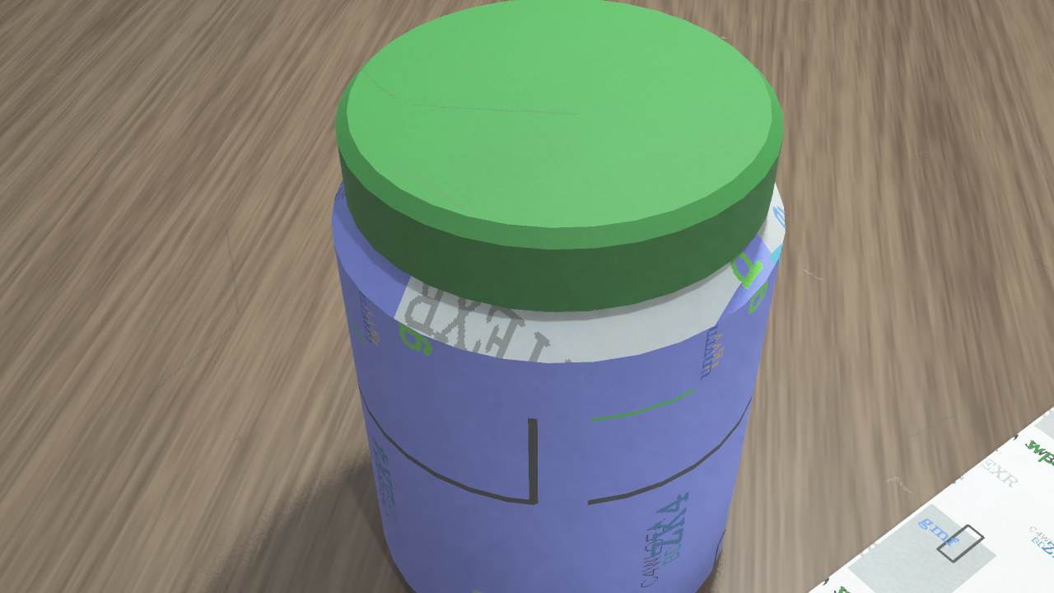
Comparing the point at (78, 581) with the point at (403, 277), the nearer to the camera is the point at (403, 277).
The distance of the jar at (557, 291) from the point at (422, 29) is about 6.0 cm.
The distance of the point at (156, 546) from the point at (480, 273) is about 12.3 cm.
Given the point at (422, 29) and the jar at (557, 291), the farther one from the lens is the point at (422, 29).
